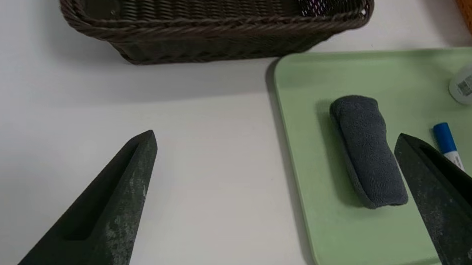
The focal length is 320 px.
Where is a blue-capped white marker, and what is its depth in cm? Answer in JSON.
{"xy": [442, 130], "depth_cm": 38.7}
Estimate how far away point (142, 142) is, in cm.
11.3
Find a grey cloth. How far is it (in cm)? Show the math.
Pixel: (371, 162)
Opposite edges: (350, 96), (385, 205)
Span in pixels = sqrt((385 - 350)^2 + (205 - 96)^2) = 114 px
True span: about 12.3 cm
Depth = focal length * true span / span in pixels = 320 * 12.3 / 114 = 34.5 cm
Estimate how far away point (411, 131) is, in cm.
39.6
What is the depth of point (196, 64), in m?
0.385
